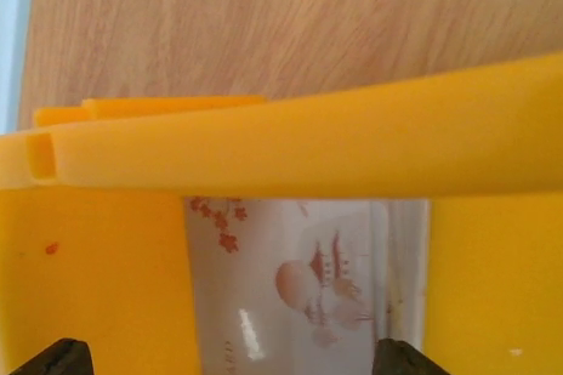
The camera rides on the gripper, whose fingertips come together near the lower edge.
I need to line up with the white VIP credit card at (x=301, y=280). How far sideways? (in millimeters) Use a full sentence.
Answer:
In the left-right direction, the white VIP credit card at (x=301, y=280) is displaced from the claw by 16 mm right.
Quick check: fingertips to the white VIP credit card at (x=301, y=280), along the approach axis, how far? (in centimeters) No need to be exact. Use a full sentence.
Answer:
Along the gripper's pointing direction, the white VIP credit card at (x=301, y=280) lies ahead of the fingertips by 2 cm.
